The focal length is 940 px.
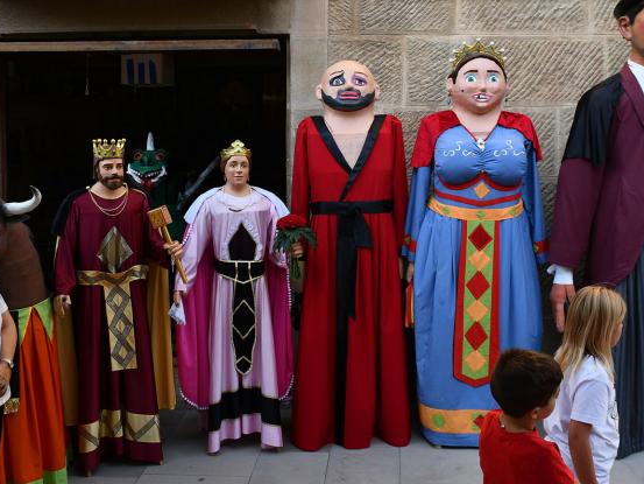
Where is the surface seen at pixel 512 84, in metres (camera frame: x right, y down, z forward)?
(1.19, -0.98, 5.80)

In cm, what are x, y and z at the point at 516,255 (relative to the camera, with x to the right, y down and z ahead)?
(107, 8, 516)

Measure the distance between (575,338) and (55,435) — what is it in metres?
2.66

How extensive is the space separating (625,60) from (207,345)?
3.08 metres

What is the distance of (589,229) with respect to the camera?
5039 millimetres

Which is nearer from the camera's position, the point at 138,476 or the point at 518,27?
the point at 138,476

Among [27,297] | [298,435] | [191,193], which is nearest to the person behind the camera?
[27,297]

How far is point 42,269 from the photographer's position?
15.3ft

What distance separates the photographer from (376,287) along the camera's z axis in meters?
5.28

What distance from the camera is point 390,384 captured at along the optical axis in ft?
17.3

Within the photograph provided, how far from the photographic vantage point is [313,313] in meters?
5.26

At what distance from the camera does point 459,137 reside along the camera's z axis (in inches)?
201

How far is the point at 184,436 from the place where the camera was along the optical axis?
18.3 ft

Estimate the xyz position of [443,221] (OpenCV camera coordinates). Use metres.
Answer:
(0.67, -0.12, 5.18)

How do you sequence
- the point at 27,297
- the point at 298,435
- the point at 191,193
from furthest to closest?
the point at 191,193
the point at 298,435
the point at 27,297

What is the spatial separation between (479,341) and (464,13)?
2.07 metres

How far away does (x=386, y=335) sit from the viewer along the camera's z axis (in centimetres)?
526

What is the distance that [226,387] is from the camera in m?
5.28

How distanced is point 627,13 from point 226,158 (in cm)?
233

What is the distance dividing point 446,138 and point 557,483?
2.79 m

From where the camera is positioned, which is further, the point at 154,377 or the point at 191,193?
the point at 191,193

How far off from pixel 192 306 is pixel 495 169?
6.03 feet
